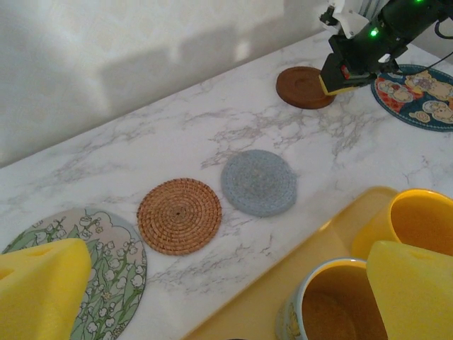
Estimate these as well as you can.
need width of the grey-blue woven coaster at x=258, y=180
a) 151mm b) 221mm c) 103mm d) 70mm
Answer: c
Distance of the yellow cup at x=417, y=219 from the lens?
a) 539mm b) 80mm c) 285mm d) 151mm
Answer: c
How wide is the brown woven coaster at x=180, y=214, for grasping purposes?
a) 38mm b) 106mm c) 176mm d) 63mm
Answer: b
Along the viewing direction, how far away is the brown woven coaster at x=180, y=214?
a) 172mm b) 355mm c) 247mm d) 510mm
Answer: b
